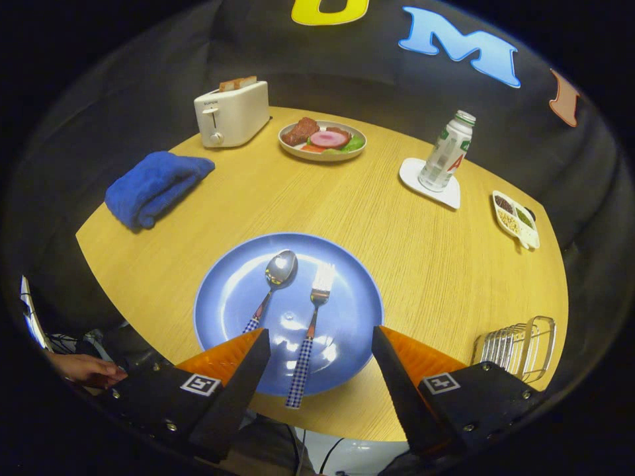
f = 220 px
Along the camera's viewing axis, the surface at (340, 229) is 315 millimetres out.
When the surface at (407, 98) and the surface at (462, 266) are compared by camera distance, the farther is the surface at (407, 98).
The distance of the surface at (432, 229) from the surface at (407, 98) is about 478 millimetres.
